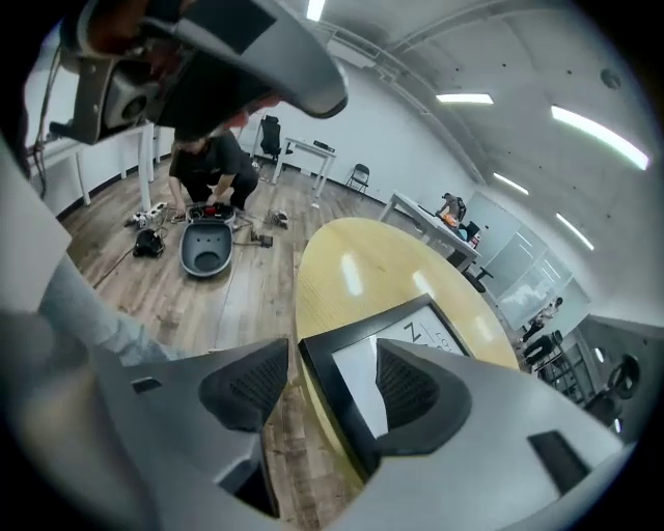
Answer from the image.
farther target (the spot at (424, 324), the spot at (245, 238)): The spot at (245, 238)
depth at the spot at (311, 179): 3448 mm
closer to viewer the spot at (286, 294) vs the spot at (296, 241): The spot at (286, 294)
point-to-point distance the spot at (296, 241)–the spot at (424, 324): 1375 mm
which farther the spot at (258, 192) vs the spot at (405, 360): The spot at (258, 192)
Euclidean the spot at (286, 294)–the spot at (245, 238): 610 mm
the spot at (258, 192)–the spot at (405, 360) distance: 2294 mm
